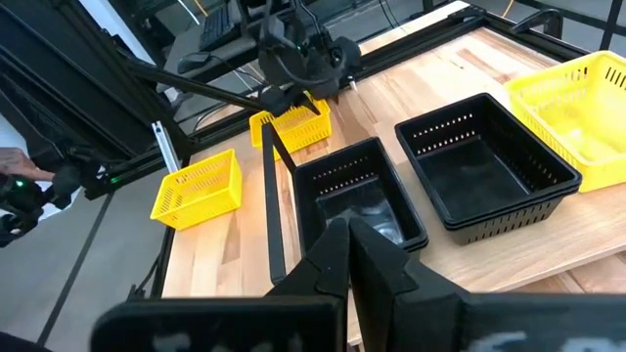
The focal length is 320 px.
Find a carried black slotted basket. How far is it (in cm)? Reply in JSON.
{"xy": [499, 181], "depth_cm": 35.0}
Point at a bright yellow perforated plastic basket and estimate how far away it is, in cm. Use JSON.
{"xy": [303, 127], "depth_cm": 57.8}
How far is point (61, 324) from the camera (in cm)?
187.3
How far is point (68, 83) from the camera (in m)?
2.613
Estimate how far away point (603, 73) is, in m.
0.349
